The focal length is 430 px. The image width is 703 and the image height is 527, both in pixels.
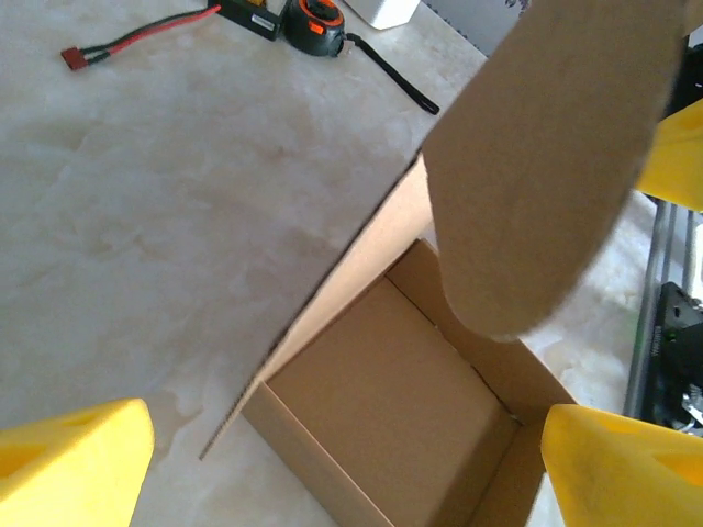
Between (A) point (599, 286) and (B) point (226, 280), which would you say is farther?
(A) point (599, 286)

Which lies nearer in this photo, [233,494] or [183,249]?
[233,494]

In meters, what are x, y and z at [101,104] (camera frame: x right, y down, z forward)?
(-0.170, -0.113, 0.299)

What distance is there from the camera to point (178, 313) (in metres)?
0.254

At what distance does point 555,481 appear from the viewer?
0.091 meters

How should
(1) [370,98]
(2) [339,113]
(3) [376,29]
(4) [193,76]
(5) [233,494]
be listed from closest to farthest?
(5) [233,494] → (4) [193,76] → (2) [339,113] → (1) [370,98] → (3) [376,29]

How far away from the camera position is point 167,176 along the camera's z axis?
0.294 m

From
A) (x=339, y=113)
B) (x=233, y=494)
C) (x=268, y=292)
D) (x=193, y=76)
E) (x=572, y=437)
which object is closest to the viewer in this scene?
(x=572, y=437)

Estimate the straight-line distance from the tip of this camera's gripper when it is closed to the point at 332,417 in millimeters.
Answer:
176

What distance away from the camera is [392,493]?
0.253m

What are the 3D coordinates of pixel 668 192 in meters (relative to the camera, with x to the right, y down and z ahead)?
(0.131, -0.030, 0.173)

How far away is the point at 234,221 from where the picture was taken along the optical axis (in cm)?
29.9

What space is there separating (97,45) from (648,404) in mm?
537

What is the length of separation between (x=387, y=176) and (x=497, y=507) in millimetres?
264

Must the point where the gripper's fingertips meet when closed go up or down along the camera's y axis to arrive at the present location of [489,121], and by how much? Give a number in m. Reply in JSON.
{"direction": "up", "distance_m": 0.056}

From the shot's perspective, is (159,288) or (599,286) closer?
(159,288)

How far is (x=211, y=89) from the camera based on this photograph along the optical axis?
0.348m

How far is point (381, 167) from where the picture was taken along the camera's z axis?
386 mm

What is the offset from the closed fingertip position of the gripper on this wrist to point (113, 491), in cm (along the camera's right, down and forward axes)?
(-4.4, 0.8, -1.3)

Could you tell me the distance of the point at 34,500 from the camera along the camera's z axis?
61 millimetres

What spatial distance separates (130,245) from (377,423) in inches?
7.37

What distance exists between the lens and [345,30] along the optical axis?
1.534ft

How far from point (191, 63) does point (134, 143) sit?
0.102m

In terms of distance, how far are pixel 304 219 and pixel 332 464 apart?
0.180 m

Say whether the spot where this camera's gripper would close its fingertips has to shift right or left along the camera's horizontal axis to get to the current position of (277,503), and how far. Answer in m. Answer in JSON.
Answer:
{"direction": "left", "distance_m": 0.036}

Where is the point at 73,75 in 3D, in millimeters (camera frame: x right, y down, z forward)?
(-191, -135, 301)

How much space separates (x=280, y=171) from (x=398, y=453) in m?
0.218
